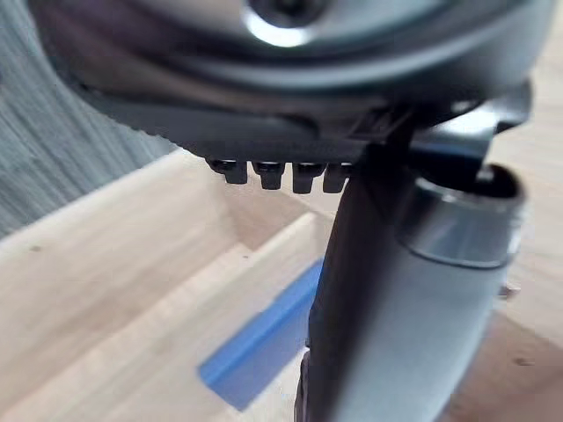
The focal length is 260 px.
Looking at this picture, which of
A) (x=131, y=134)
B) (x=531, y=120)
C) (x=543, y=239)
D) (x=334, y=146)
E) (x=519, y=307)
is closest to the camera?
(x=334, y=146)

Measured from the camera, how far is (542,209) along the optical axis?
0.22m

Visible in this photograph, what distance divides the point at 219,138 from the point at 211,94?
0.02 m

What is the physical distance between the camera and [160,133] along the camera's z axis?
6.2 cm

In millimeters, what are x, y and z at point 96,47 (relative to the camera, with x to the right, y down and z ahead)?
(-34, -31, 45)

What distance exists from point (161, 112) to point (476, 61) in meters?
0.05

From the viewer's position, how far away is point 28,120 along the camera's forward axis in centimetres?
48.1

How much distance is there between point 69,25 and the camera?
44 millimetres

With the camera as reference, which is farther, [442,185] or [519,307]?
[519,307]

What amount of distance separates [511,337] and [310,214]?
0.30 meters

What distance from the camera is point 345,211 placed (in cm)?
6.5

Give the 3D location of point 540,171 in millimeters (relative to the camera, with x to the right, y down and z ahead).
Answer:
(199, -42, 209)

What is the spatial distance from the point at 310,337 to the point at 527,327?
31.7cm

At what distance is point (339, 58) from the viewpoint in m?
0.04

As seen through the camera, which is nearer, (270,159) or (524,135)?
(270,159)

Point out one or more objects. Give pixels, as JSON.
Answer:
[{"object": "blue folder", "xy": [264, 338]}]

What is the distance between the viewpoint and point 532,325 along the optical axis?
26.5 centimetres

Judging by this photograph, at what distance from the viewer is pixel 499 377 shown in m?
0.34
